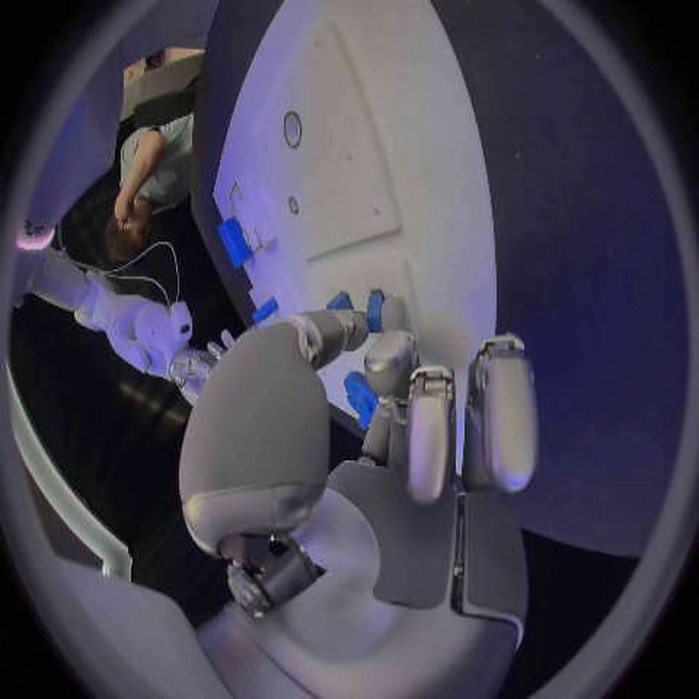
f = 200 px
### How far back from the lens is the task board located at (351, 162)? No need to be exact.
The task board located at (351, 162) sits about 96 millimeters away.

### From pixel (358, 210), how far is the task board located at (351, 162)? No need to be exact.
They're about 24 millimeters apart.

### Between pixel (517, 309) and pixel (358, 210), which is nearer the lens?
Pixel (517, 309).

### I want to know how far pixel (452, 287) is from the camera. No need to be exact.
That's 105 millimeters.

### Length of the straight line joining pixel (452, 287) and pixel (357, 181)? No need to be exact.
Somewhere around 75 millimeters.

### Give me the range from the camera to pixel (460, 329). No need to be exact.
116 millimeters or so.

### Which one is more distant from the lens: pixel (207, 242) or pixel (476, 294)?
Pixel (207, 242), it's more distant.

